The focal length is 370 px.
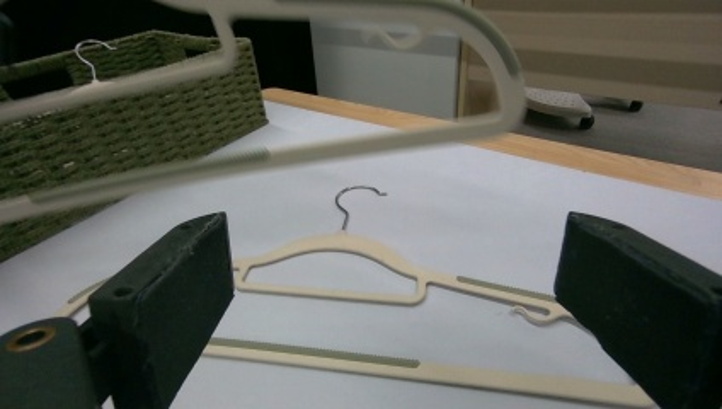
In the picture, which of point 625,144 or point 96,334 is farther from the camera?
point 625,144

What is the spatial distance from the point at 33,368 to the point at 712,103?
1075mm

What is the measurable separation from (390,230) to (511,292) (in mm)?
139

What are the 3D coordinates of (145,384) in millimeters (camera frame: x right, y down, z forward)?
(-38, 32, 65)

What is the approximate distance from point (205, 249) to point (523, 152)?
0.420 meters

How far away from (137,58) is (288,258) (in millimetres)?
428

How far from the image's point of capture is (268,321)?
0.288 meters

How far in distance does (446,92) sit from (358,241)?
136.6cm

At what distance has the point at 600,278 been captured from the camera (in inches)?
3.08

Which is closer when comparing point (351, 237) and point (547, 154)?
point (351, 237)

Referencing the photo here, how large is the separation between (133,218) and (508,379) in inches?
14.82

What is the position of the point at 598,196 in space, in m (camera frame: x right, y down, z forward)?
(0.191, -0.006, 0.294)

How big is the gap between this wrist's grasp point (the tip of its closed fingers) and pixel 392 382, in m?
0.179

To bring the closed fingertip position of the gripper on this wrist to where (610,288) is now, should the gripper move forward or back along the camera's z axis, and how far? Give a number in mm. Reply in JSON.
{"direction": "back", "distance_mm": 36}

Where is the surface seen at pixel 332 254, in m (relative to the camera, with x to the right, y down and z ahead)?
(-0.026, 0.048, 0.349)

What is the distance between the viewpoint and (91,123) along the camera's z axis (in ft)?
1.216

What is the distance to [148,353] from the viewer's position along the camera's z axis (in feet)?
0.213

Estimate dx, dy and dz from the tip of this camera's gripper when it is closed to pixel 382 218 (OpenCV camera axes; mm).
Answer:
(15, 9, 281)

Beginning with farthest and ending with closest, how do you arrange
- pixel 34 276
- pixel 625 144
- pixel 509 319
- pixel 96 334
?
1. pixel 625 144
2. pixel 34 276
3. pixel 509 319
4. pixel 96 334

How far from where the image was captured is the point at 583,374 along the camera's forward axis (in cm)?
20.6

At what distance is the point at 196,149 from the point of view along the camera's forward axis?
45.4 cm

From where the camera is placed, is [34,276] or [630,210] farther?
[34,276]

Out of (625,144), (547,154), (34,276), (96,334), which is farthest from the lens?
(625,144)

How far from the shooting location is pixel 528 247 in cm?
28.8

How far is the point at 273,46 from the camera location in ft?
4.366

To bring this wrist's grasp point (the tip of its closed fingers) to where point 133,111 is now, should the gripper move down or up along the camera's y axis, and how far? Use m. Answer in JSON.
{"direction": "up", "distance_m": 0.106}

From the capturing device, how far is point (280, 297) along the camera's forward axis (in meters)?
0.307
